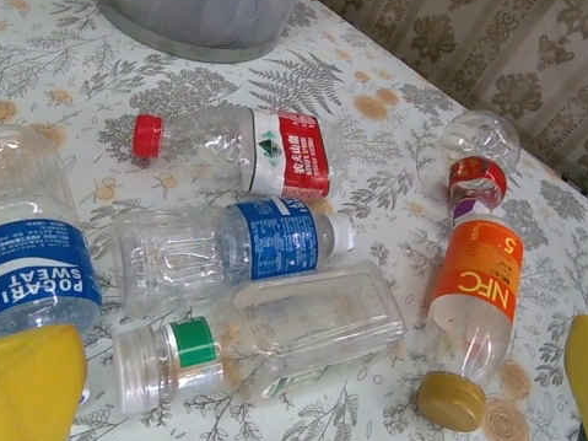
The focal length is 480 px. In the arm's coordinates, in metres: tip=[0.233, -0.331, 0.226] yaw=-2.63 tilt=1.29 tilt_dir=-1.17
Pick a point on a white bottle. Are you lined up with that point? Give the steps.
White bottle: pixel (181, 257)
Spot straight below the gripper: below the picture
Error right in the picture ≈ -0.028 m
Error up in the picture ≈ 0.118 m
Picture right, in the arm's axes = (cos(yaw), sin(yaw)) = (cos(-2.63), sin(-2.63)) = (-0.872, -0.490)
Picture up, in the arm's axes = (-sin(yaw), cos(yaw)) = (0.490, -0.872)
Move = error right · picture right + error up · picture up = -0.028 · (-0.872, -0.490) + 0.118 · (0.490, -0.872) = (0.082, -0.089) m
New position = tip + move = (0.233, -0.331) + (0.082, -0.089) = (0.315, -0.420) m
Length of the move = √(0.082² + (-0.089)²) = 0.121 m
Lined up (within 0.02 m)? 0.121 ≥ 0.02, so no
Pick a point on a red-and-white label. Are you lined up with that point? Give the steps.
Red-and-white label: pixel (292, 168)
Spot straight below the gripper: below the picture
Error right in the picture ≈ 0.040 m
Error up in the picture ≈ 0.232 m
Picture right, in the arm's axes = (cos(yaw), sin(yaw)) = (cos(-2.63), sin(-2.63)) = (-0.872, -0.490)
Picture up, in the arm's axes = (-sin(yaw), cos(yaw)) = (0.490, -0.872)
Move = error right · picture right + error up · picture up = 0.040 · (-0.872, -0.490) + 0.232 · (0.490, -0.872) = (0.079, -0.222) m
New position = tip + move = (0.233, -0.331) + (0.079, -0.222) = (0.312, -0.553) m
Length of the move = √(0.079² + (-0.222)²) = 0.236 m
Lined up (within 0.02 m)? 0.236 ≥ 0.02, so no
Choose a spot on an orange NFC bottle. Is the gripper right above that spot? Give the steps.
Orange NFC bottle: pixel (473, 306)
Spot straight below the gripper: below the picture
Error right in the picture ≈ 0.171 m
Error up in the picture ≈ 0.131 m
Picture right, in the arm's axes = (cos(yaw), sin(yaw)) = (cos(-2.63), sin(-2.63)) = (-0.872, -0.490)
Picture up, in the arm's axes = (-sin(yaw), cos(yaw)) = (0.490, -0.872)
Move = error right · picture right + error up · picture up = 0.171 · (-0.872, -0.490) + 0.131 · (0.490, -0.872) = (-0.085, -0.198) m
New position = tip + move = (0.233, -0.331) + (-0.085, -0.198) = (0.148, -0.529) m
Length of the move = √((-0.085)² + (-0.198)²) = 0.215 m
Lined up (within 0.02 m)? 0.215 ≥ 0.02, so no
